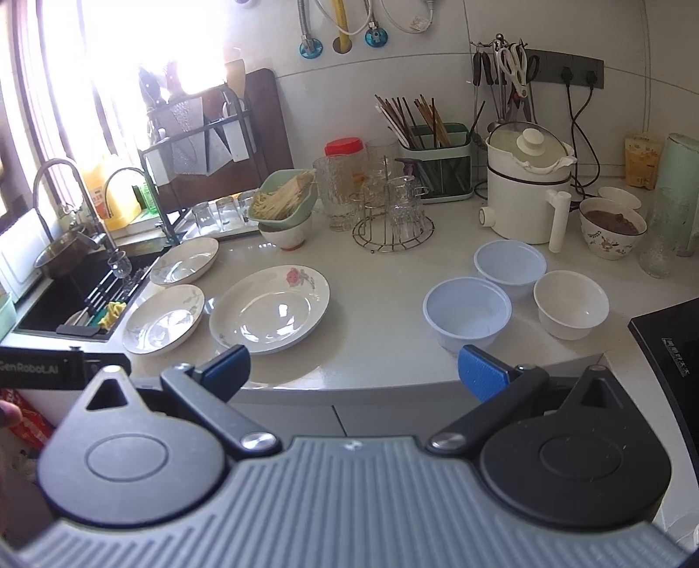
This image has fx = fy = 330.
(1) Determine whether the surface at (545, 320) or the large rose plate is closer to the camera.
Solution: surface at (545, 320)
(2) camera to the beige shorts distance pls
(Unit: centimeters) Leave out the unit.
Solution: can't see any beige shorts
